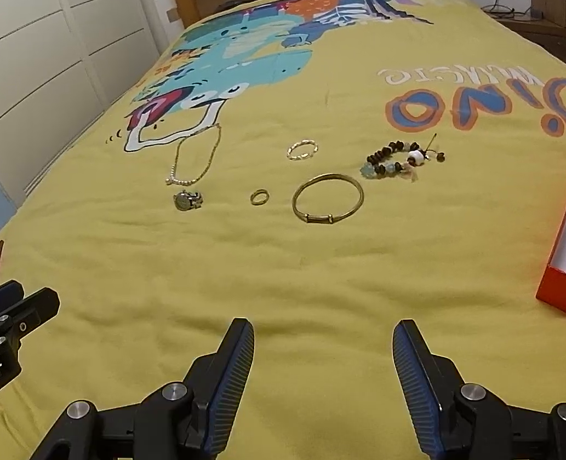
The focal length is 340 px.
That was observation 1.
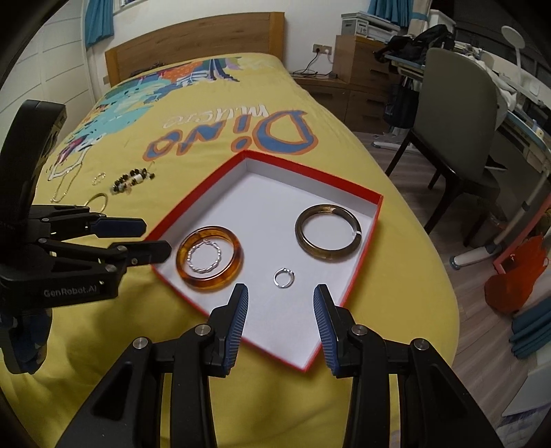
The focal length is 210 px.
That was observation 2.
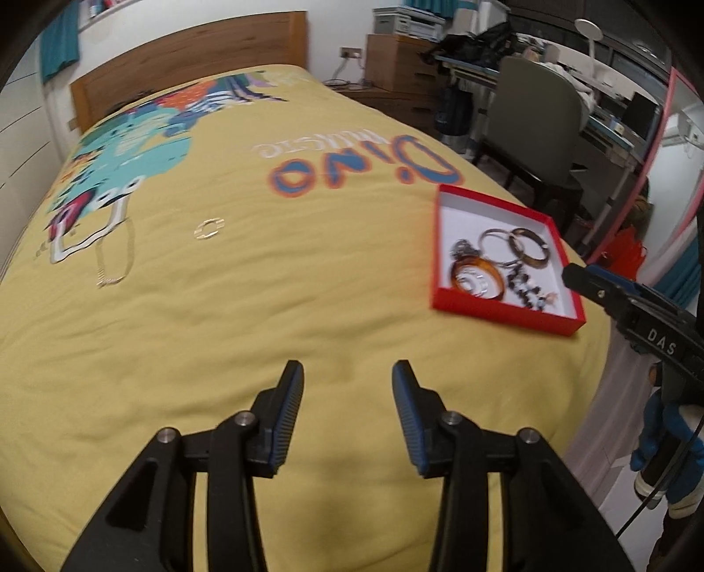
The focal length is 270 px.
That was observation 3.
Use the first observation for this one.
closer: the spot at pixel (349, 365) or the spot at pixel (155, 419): spot at pixel (155, 419)
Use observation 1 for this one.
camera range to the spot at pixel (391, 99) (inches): 17.1
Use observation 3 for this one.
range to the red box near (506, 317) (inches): 10.0
